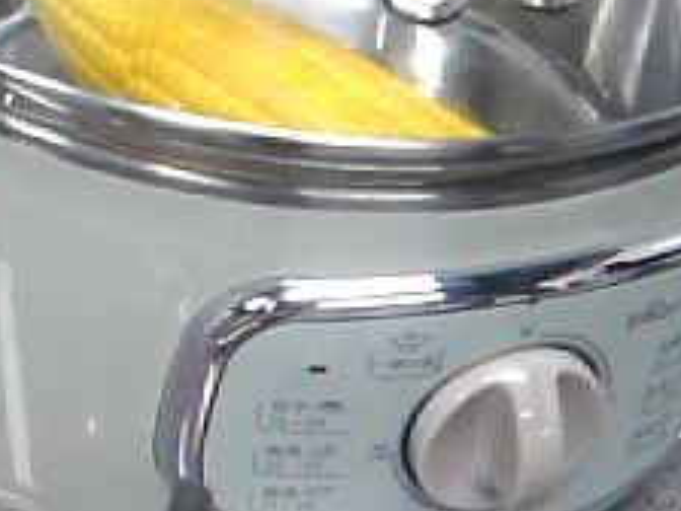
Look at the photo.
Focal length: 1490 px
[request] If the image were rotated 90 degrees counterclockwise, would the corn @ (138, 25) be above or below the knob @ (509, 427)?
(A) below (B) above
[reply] A
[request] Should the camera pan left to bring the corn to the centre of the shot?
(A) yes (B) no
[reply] A
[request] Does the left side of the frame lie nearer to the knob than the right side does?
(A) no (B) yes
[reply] A
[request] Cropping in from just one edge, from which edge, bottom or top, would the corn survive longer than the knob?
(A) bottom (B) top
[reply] A
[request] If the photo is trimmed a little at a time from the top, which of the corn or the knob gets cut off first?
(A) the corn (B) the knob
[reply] A
